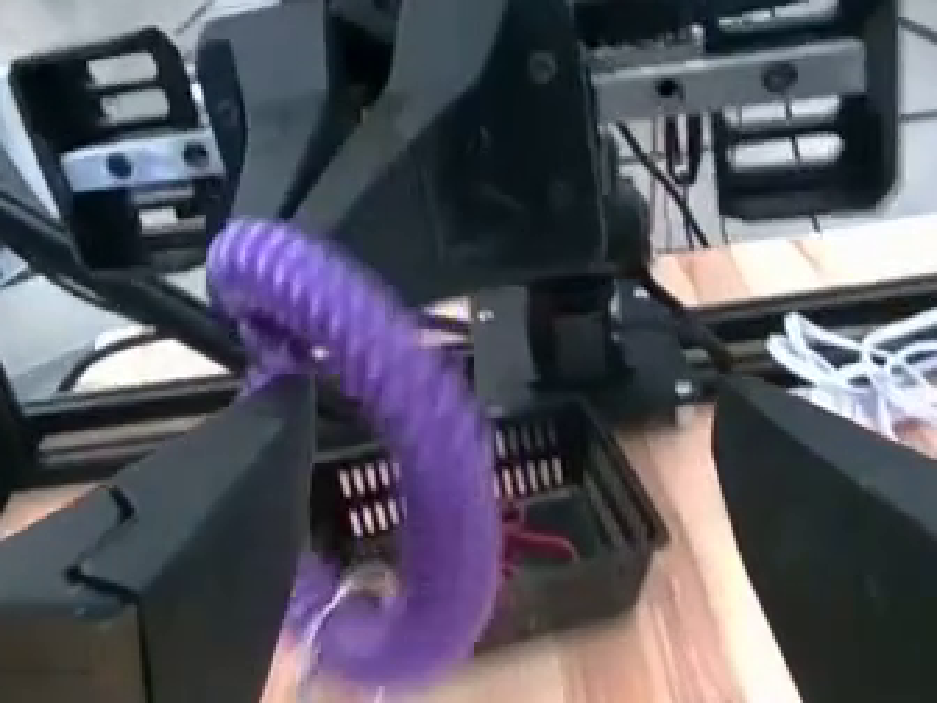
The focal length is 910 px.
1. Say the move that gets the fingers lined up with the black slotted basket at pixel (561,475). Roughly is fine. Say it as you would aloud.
right: six centimetres, down: twenty-three centimetres
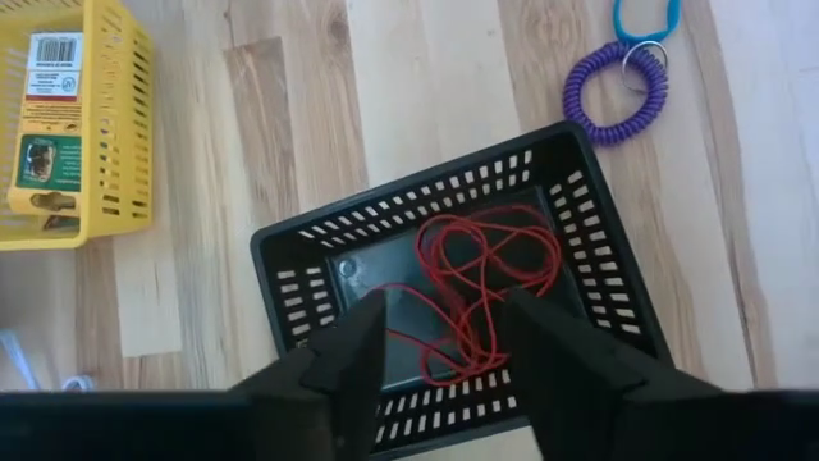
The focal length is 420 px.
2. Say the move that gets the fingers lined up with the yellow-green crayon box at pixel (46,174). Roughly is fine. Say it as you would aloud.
left: twenty-three centimetres, up: zero centimetres
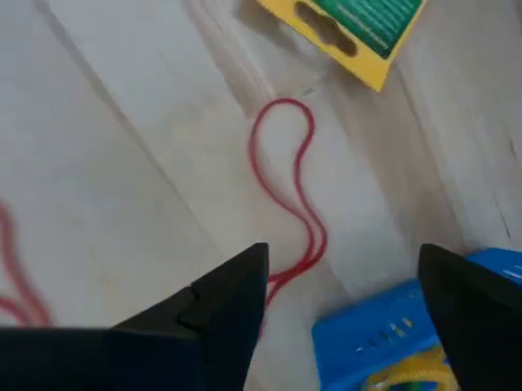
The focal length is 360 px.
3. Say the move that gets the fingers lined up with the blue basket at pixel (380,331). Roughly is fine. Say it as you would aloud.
right: two centimetres, down: seven centimetres
